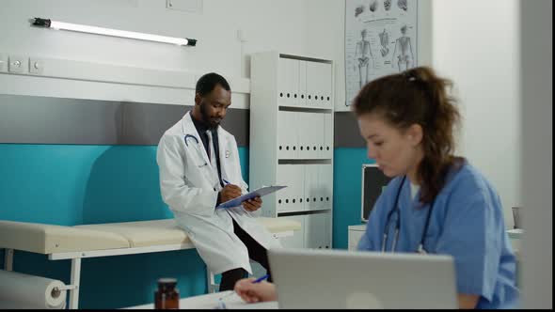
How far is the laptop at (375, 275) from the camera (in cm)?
126.2
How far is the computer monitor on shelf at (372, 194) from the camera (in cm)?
451.6
